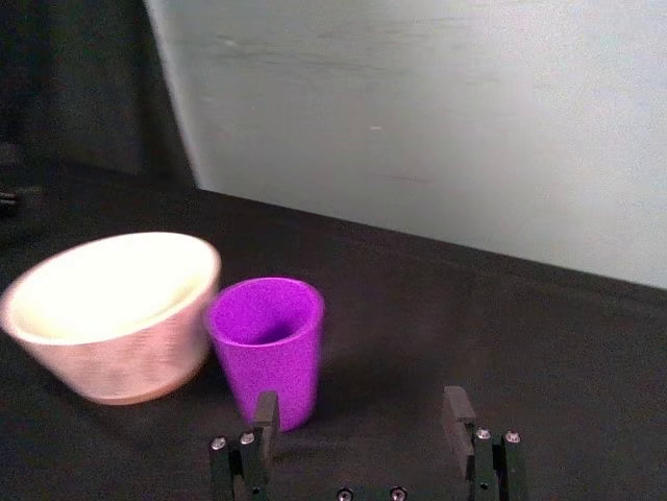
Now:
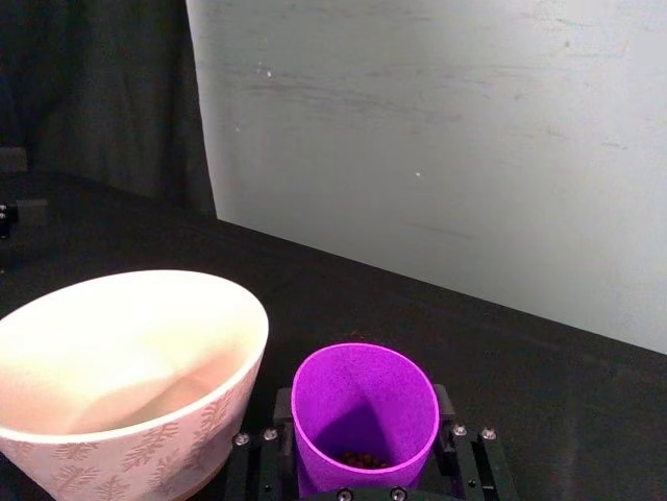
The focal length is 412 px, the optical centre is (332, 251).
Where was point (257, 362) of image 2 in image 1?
[206, 291]
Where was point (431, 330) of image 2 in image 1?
[369, 264]
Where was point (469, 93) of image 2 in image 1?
[414, 47]
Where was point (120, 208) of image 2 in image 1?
[106, 186]
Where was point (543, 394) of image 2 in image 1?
[449, 303]
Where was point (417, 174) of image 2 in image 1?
[376, 128]
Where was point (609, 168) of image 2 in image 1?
[543, 107]
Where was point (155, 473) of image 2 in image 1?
[144, 366]
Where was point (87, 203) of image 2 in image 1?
[76, 184]
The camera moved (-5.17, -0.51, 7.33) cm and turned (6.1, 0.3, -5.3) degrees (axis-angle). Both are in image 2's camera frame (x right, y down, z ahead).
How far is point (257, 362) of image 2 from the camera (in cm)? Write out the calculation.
In image 1: (206, 291)
Lens distortion: small
Without the rotation = (206, 291) rotated by (-6.1, -0.3, 5.3) degrees = (197, 324)
Parallax in x = 197 - 257 = -60 px
Pixels from centre = 197 - 332 = -135 px
Depth = (focal length * move right - pixels from centre * move ahead) / parallax = (412 * (-5.17) - (-135) * 7.33) / (-60) = (-2130.04 - (-989.55)) / (-60) = -1140.49 / (-60) = 19.0 cm
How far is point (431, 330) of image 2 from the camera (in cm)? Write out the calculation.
In image 1: (369, 264)
Lens distortion: small
Without the rotation = (369, 264) rotated by (-6.1, -0.3, 5.3) degrees = (364, 311)
Parallax in x = 364 - 431 = -67 px
Pixels from centre = 364 - 332 = 32 px
Depth = (focal length * move right - pixels from centre * move ahead) / parallax = (412 * (-5.17) - 32 * 7.33) / (-67) = (-2130.04 - 234.56) / (-67) = -2364.6 / (-67) = 35.3 cm
